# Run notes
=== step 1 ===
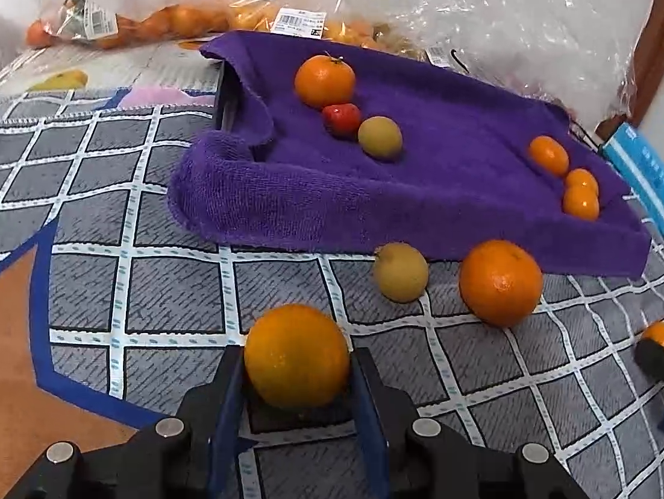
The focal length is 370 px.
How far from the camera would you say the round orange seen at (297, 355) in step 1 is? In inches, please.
4.1
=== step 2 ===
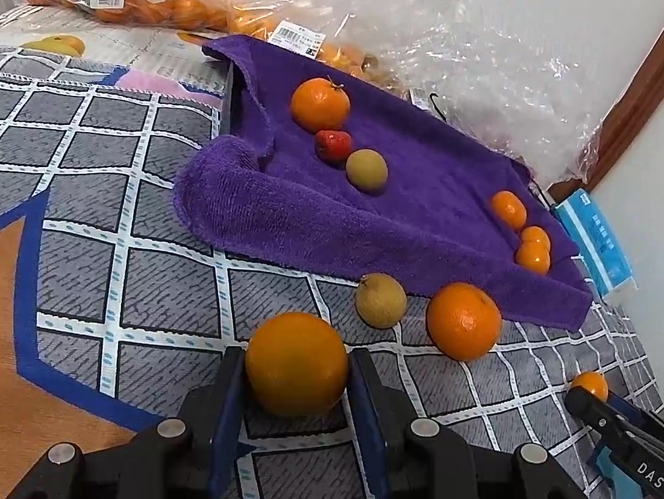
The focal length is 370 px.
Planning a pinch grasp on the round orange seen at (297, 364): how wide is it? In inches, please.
1.2
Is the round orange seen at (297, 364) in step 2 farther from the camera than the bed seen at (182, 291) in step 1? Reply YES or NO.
NO
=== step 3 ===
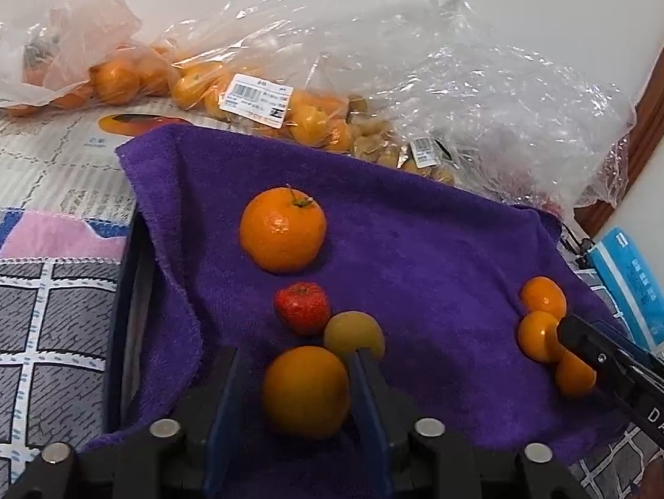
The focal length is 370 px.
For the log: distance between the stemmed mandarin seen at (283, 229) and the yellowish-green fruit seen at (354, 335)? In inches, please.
2.2
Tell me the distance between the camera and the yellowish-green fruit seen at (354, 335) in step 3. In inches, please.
5.9
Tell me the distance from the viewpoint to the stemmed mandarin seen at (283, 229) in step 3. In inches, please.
6.6
